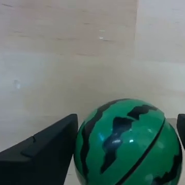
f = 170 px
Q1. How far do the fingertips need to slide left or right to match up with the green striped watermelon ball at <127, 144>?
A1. 6 mm left

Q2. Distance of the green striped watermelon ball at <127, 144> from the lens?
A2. 75 mm

